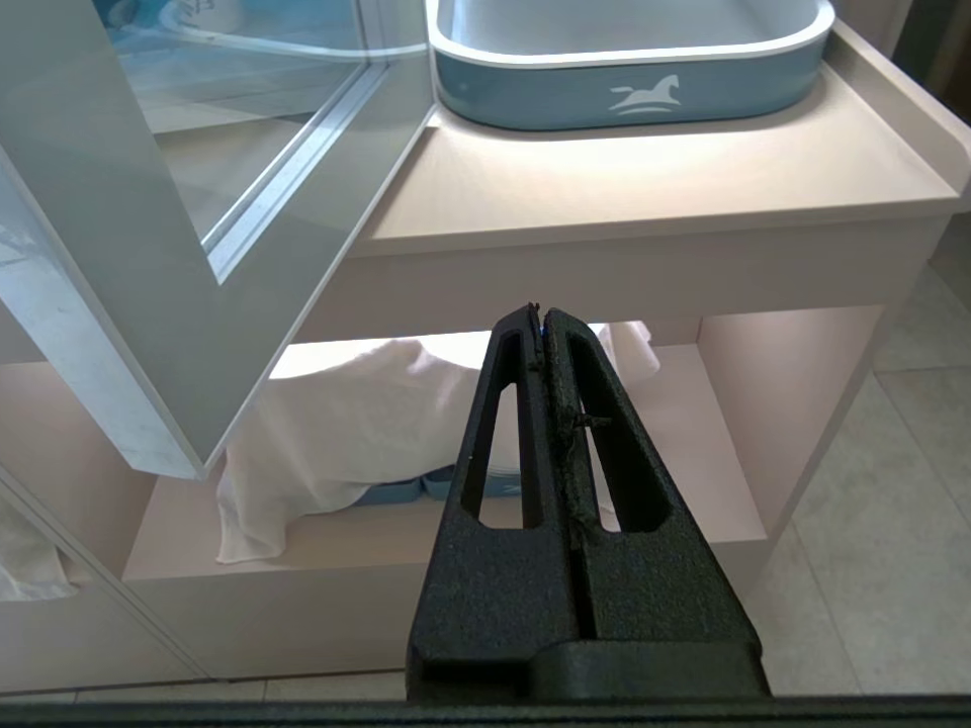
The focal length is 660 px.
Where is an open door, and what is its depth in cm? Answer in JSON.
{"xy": [91, 254], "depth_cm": 22.0}
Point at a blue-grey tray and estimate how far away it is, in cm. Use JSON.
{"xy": [626, 61], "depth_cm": 49.6}
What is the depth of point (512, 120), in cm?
53.5
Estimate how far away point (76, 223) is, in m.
0.212
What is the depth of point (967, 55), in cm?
209.0
